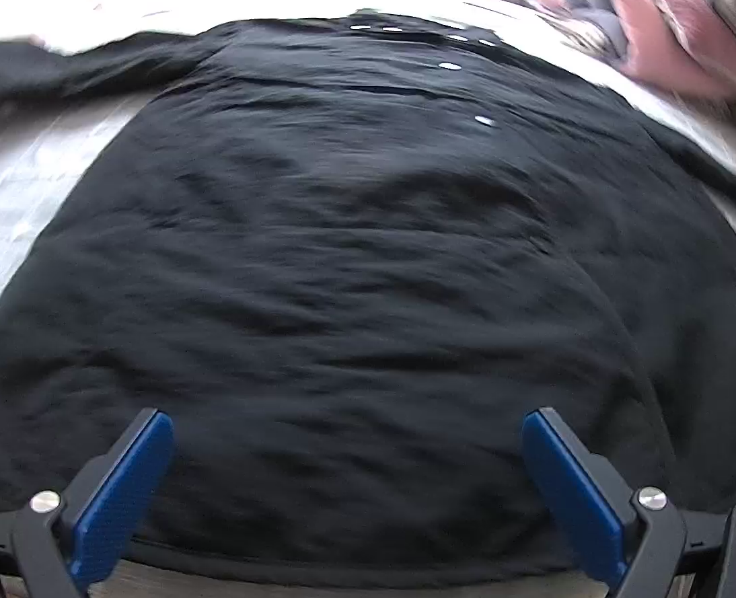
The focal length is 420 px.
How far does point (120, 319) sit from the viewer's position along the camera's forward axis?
16.5cm

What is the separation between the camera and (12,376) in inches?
5.28

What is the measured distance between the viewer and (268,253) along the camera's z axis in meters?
0.196

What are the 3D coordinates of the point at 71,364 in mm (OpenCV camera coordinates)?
(-129, 29, 146)

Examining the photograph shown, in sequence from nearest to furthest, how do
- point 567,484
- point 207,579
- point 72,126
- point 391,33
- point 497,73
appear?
point 567,484 < point 207,579 < point 72,126 < point 497,73 < point 391,33

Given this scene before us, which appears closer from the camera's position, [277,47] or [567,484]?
[567,484]

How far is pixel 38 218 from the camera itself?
220 millimetres

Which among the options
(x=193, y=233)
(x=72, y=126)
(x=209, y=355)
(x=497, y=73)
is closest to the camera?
(x=209, y=355)

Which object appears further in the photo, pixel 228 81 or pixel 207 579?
pixel 228 81

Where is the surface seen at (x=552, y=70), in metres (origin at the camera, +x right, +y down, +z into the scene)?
(0.275, -0.333, 0.500)

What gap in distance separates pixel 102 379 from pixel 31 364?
4.2cm

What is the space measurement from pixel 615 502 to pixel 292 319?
0.452 feet

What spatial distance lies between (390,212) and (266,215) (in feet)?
0.221

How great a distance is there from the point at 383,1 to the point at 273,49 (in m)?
0.568

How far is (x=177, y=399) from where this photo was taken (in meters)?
0.144

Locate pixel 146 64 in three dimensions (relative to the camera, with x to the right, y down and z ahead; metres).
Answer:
(-0.222, -0.241, 0.330)

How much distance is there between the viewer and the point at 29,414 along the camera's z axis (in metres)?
0.128

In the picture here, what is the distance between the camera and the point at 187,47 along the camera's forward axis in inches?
14.36

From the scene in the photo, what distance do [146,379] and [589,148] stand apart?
366 millimetres

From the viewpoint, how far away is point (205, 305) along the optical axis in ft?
0.570

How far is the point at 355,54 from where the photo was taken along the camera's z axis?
1.375 feet

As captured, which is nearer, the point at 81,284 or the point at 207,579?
the point at 207,579

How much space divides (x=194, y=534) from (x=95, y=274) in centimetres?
13.9
